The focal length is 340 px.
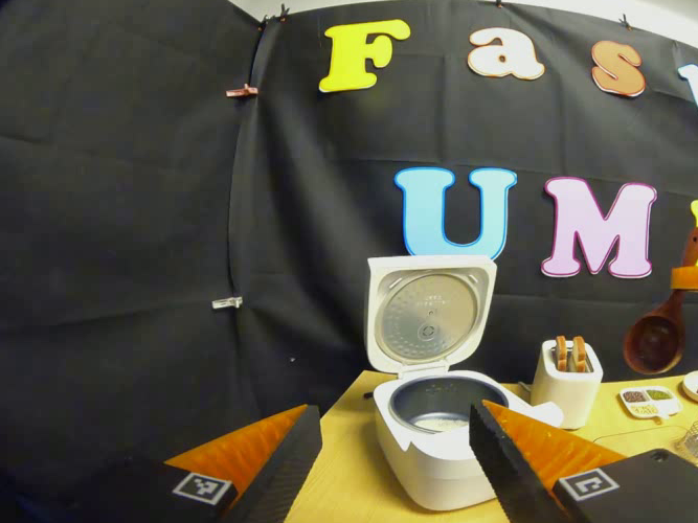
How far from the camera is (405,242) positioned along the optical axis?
91.3cm

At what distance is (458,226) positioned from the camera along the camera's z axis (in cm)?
86.4

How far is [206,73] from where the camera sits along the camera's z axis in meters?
0.799

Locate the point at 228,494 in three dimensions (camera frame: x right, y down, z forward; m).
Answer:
(-0.036, 0.073, 0.067)

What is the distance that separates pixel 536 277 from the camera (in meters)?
0.811

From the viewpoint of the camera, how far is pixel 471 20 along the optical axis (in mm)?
766

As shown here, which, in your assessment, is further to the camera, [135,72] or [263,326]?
[263,326]

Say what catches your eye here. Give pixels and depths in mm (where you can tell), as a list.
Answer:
- white chopstick holder (566,382): 509 mm
- open rice cooker (436,438): 359 mm
- wooden spoon (659,325)

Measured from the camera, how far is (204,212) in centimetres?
87.6

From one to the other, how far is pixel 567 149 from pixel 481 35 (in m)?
0.502

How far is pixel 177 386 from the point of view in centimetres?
75.7

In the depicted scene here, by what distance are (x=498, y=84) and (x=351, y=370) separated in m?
1.092

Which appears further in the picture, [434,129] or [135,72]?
[434,129]

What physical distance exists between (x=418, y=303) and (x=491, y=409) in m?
0.442

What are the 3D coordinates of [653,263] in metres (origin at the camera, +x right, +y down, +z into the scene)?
(0.889, 0.010, 0.684)

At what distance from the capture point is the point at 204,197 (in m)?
0.872

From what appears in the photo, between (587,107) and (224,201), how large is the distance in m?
1.139

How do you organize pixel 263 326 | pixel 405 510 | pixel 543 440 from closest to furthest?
pixel 543 440, pixel 405 510, pixel 263 326
